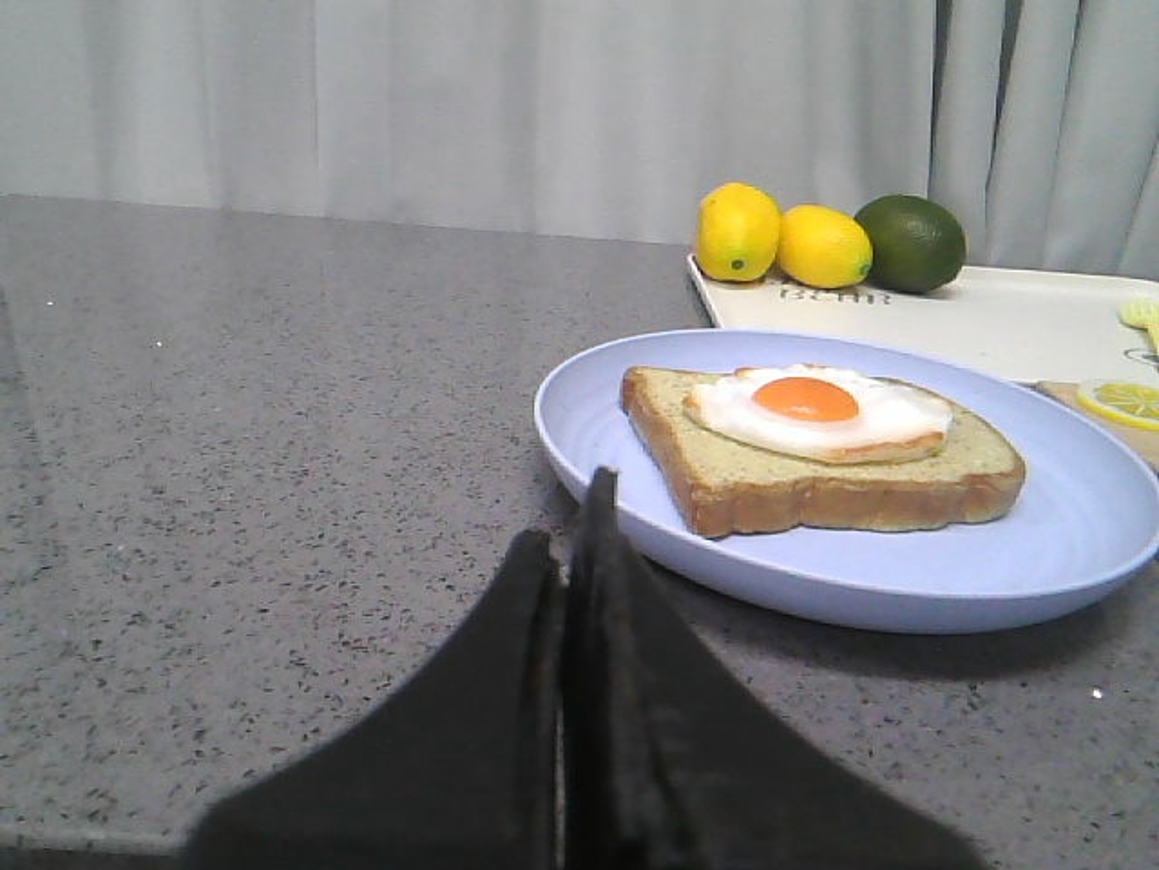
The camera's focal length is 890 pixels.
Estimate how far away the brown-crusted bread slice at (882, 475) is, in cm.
32.7
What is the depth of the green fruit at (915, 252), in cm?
66.5
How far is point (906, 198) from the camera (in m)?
0.652
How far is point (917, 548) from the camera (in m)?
0.310
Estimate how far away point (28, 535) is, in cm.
29.0
